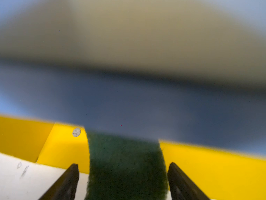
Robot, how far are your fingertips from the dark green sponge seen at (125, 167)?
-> 7 mm
